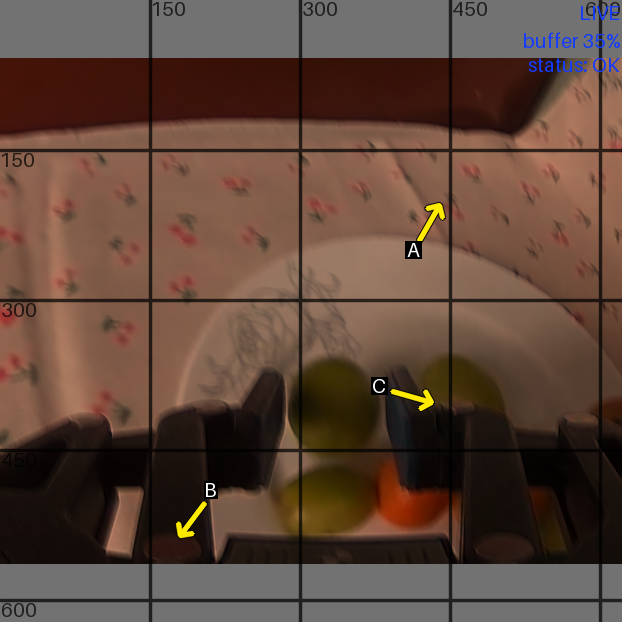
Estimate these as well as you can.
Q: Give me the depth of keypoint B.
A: 0.068 metres
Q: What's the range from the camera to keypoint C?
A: 0.207 metres
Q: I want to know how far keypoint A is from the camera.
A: 0.312 metres
